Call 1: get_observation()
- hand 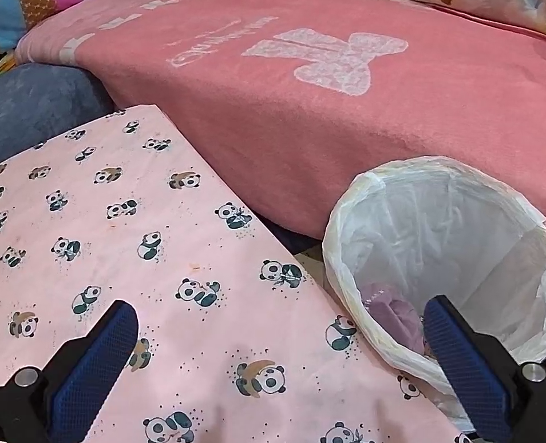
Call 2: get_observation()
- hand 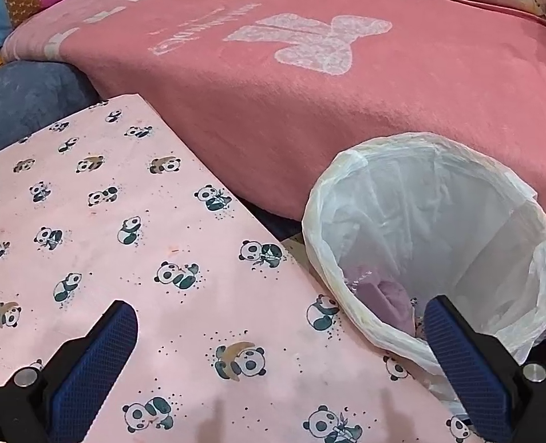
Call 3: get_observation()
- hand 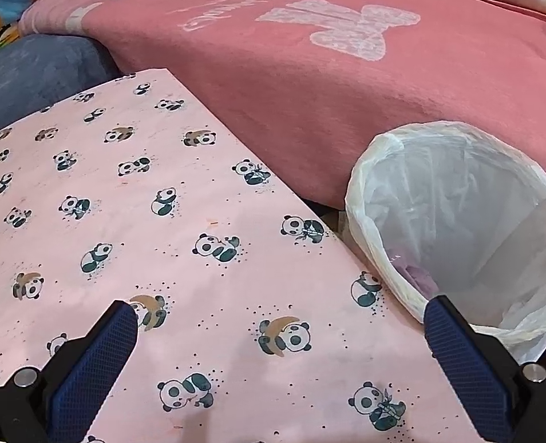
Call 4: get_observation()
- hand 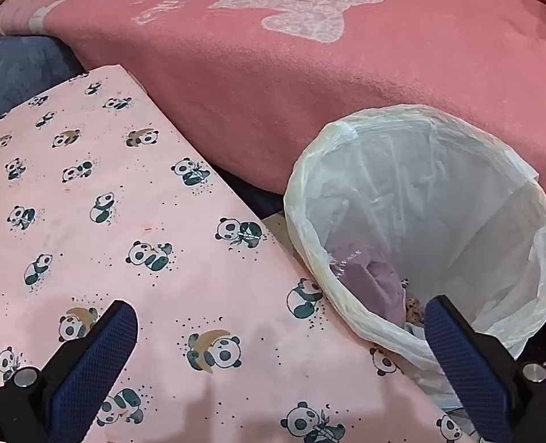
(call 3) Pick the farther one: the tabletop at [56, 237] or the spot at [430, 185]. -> the spot at [430, 185]
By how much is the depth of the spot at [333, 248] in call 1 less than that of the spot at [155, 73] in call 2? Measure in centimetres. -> 21.2 cm
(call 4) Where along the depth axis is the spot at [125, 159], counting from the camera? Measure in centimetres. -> about 30.8 cm
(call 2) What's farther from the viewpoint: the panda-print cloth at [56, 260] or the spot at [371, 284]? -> the spot at [371, 284]
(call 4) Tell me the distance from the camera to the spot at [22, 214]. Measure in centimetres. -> about 27.0 cm
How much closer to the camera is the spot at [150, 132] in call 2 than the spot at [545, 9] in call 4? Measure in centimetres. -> 12.0 cm
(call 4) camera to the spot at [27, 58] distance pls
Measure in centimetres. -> about 53.5 cm
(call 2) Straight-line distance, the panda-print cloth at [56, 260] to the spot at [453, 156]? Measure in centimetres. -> about 40.9 cm
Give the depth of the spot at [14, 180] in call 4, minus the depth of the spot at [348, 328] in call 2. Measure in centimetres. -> 6.2 cm
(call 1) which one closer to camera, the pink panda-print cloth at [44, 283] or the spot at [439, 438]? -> the spot at [439, 438]
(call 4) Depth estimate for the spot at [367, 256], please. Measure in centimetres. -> about 35.3 cm
